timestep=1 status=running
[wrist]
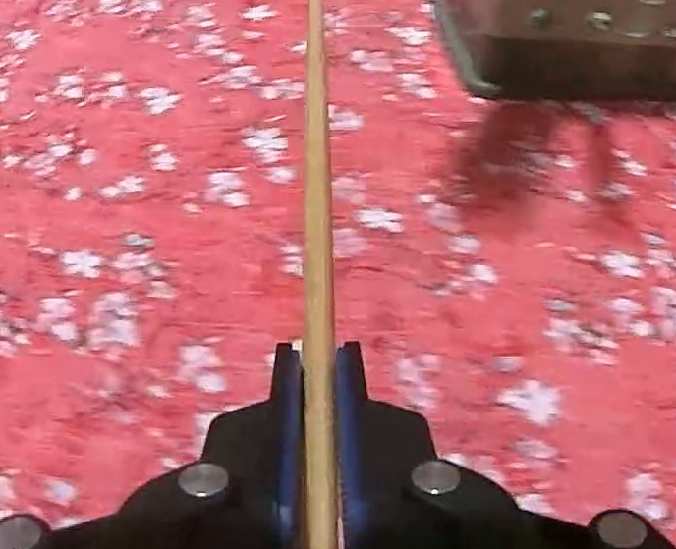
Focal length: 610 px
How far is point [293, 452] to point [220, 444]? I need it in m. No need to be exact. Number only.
0.01
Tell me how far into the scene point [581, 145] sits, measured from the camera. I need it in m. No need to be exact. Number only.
0.18
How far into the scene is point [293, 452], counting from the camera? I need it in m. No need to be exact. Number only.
0.09
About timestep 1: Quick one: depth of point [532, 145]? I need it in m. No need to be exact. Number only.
0.17
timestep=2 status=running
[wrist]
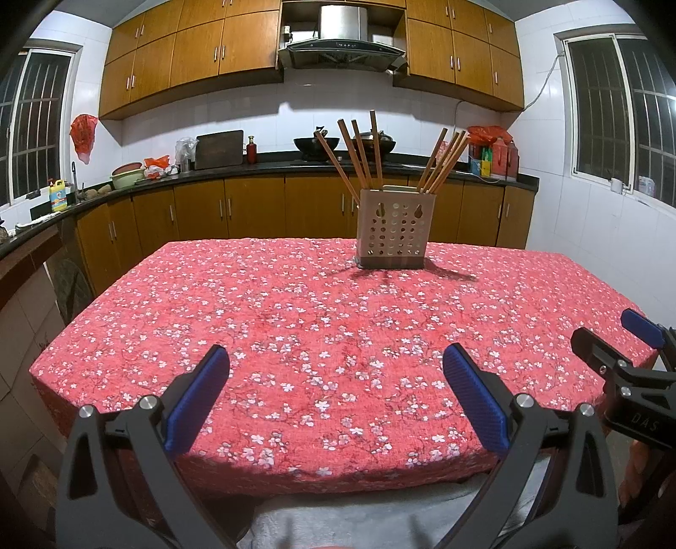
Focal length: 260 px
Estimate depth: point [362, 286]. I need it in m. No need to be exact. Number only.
0.40
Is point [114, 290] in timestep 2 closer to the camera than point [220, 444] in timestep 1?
no
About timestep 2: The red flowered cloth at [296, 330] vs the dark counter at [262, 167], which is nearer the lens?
red flowered cloth
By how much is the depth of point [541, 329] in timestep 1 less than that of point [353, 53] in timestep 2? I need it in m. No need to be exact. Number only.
1.13
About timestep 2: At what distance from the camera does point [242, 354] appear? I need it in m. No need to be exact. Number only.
0.26
